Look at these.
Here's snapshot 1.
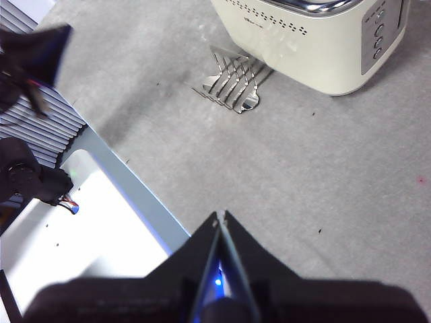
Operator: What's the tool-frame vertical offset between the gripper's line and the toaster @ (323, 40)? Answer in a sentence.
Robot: The toaster @ (323, 40) is 74 mm up.
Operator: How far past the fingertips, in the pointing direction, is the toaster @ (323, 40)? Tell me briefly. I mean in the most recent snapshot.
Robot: 233 mm along the approach axis.
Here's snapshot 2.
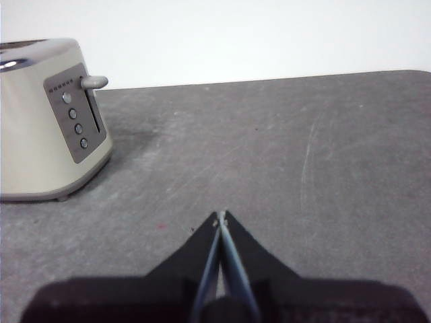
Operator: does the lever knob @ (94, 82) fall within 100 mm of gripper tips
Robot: no
